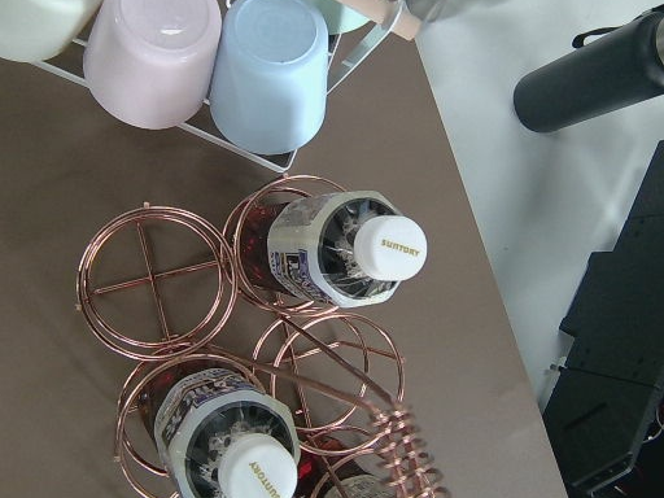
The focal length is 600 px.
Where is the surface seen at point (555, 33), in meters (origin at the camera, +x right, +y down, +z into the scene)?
(0.260, -0.251, 0.696)

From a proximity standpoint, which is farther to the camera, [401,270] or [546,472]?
[546,472]

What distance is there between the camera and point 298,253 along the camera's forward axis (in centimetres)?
32.6

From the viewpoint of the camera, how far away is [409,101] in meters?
0.521

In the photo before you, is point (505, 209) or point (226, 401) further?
point (505, 209)

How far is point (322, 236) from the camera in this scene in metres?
0.308

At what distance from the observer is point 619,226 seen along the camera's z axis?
0.713 meters

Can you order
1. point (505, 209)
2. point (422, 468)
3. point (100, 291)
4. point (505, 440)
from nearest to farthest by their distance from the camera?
point (422, 468) → point (100, 291) → point (505, 440) → point (505, 209)

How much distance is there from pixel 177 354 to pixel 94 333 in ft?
0.381

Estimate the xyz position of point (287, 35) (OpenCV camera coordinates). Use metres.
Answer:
(-0.024, -0.113, 0.318)

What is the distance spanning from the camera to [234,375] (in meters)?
0.341

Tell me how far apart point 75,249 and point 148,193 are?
0.213ft

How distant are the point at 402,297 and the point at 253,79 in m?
0.251

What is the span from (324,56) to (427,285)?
24.9 cm

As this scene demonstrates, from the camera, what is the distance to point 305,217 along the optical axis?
33.1 centimetres

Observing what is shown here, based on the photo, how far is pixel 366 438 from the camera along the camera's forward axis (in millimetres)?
496

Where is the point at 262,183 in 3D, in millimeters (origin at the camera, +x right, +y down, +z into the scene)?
(-55, -52, 477)

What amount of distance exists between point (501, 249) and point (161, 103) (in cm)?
43.4

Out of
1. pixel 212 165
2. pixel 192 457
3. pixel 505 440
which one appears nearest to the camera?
pixel 192 457

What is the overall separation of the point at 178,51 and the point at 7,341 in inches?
9.75

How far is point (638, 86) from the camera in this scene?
53.2 cm

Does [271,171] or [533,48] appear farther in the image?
[533,48]

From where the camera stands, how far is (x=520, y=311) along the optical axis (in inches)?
26.23
